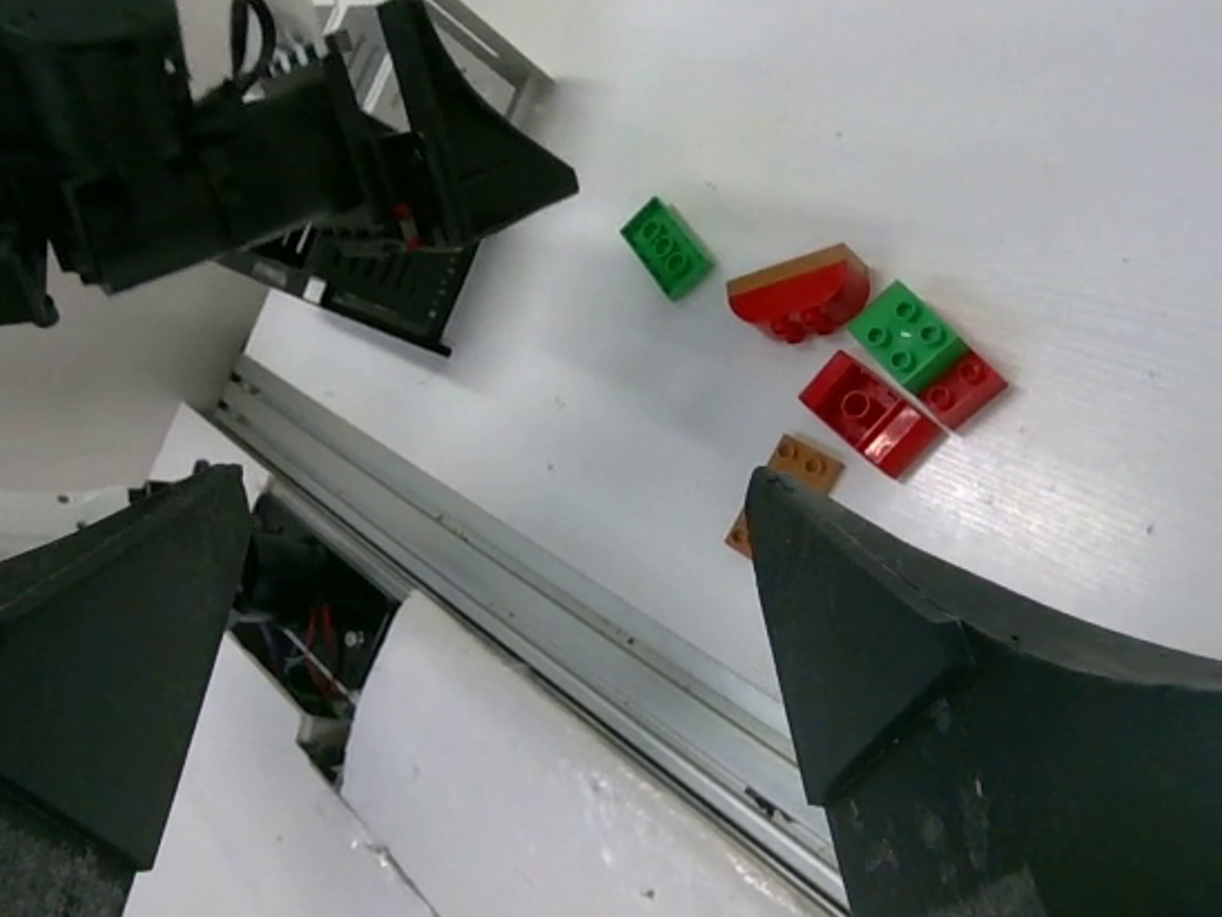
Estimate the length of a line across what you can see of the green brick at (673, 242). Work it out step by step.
Real size ≈ 3.2 cm
Opposite edges: (645, 265), (689, 231)
Size in pixels = sqrt((689 - 645)^2 + (265 - 231)^2) = 56 px
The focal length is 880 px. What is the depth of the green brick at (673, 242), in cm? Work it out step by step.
Distance = focal length * real size / size in pixels = 880 * 3.2 / 56 = 50.3 cm
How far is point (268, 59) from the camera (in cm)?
35.6
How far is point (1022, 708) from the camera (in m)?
0.066
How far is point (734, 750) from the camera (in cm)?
42.2
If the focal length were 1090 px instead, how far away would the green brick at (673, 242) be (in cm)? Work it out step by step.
Distance = focal length * real size / size in pixels = 1090 * 3.2 / 56 = 62.3 cm
